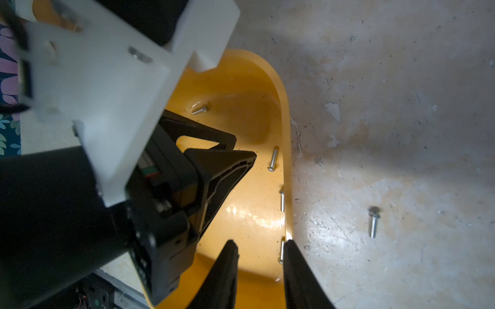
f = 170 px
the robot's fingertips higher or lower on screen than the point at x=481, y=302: higher
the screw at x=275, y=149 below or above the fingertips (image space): above
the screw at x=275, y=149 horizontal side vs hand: right
